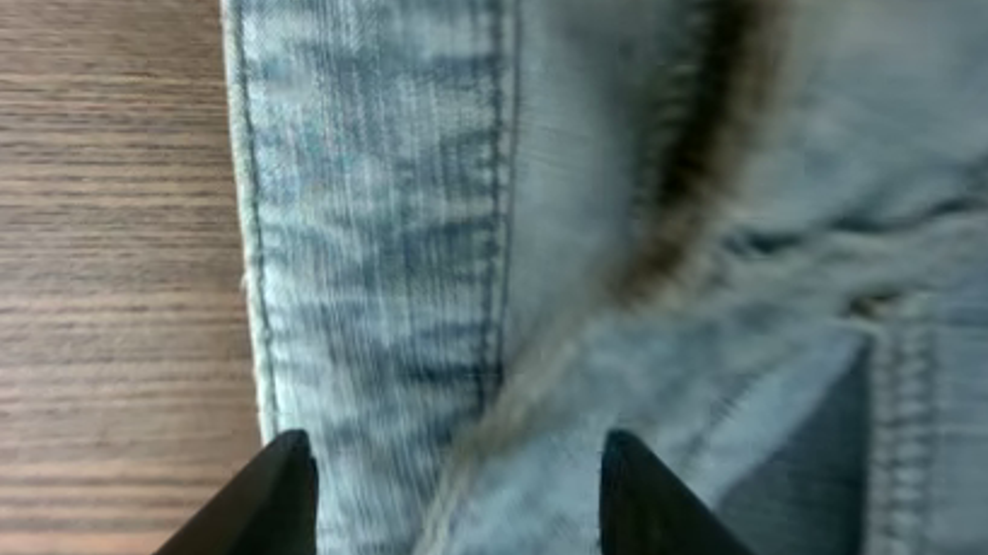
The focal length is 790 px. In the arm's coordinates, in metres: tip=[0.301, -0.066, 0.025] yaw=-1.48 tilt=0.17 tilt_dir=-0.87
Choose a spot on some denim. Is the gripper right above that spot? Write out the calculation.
Denim: at (916, 351)
Spot straight below the gripper: (431, 327)
Gap right in the image: about 0.088 m
Gap up in the image: about -0.011 m
Image right, in the arm's axes = (cos(yaw), sin(yaw)) = (cos(-1.48), sin(-1.48)) = (0.091, -0.996)
Image up, in the arm's axes = (-sin(yaw), cos(yaw)) = (0.996, 0.091)
Move = gap right * image right + gap up * image up = 0.088 * (0.091, -0.996) + (-0.011) * (0.996, 0.091) = (-0.003, -0.089) m
New position = tip + move = (0.301, -0.066) + (-0.003, -0.089) = (0.298, -0.155) m
Distance to move = sqrt((-0.003)^2 + (-0.089)^2) = 0.089 m
Lined up (within 0.02 m)? 0.089 >= 0.02, so no
